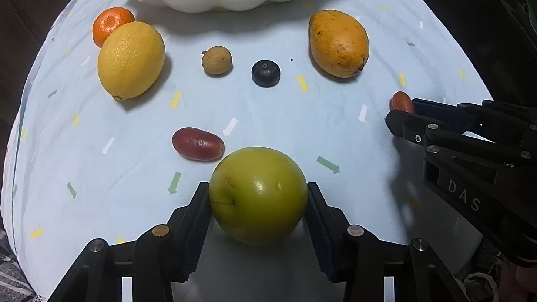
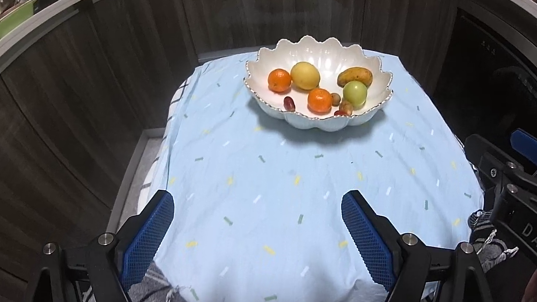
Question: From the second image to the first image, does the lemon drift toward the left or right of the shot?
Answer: left

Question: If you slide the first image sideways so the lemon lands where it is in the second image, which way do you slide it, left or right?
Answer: right

